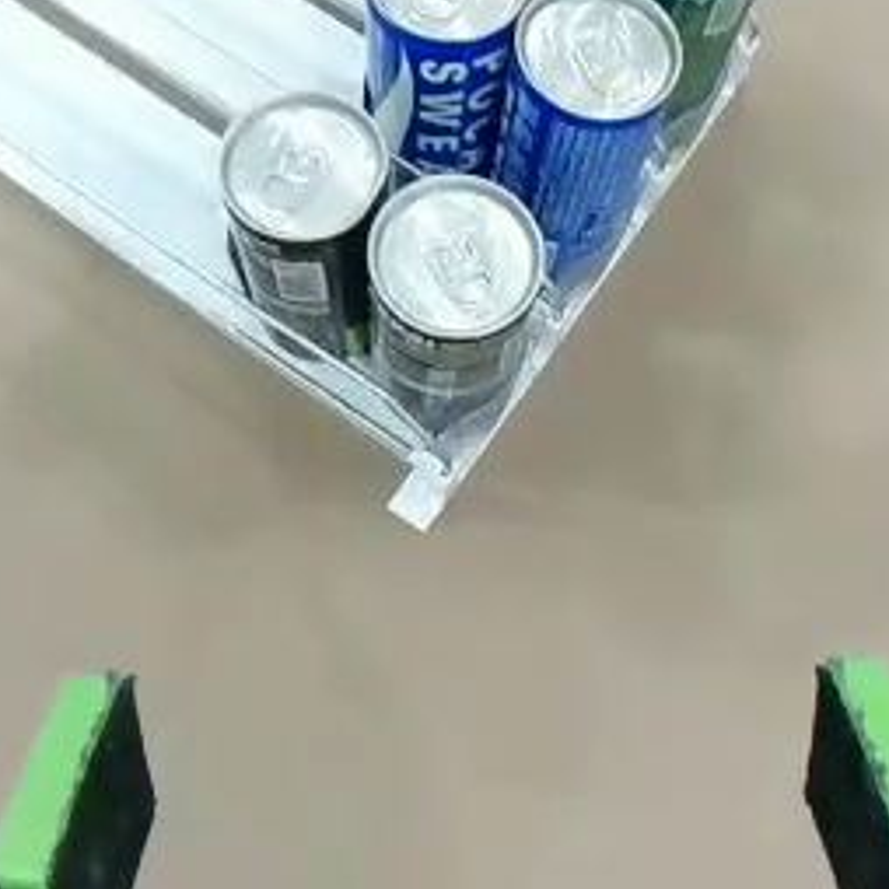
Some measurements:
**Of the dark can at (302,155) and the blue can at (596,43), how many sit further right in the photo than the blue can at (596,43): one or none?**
none

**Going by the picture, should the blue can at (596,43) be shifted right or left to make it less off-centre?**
left

